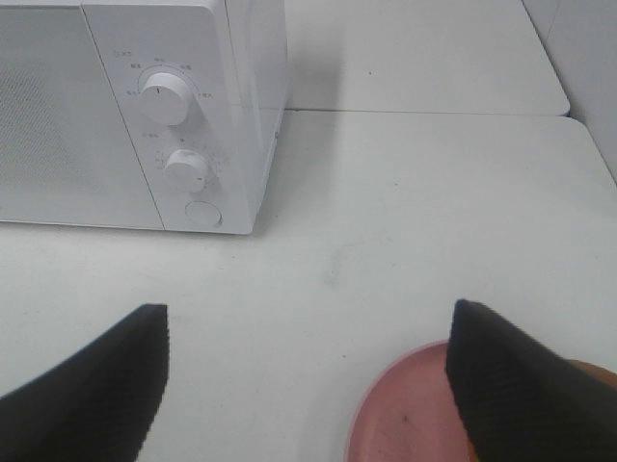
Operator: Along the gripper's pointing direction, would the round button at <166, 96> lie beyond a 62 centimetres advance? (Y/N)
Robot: N
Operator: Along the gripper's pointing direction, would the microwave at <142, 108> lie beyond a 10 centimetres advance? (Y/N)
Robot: Y
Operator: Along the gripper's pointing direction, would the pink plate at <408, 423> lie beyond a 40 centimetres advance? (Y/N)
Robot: N
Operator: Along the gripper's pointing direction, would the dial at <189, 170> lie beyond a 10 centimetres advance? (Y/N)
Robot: Y
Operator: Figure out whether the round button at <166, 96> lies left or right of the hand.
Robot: Confirmed: left.
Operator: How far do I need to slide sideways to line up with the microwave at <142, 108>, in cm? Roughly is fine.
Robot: 12 centimetres left, approximately.
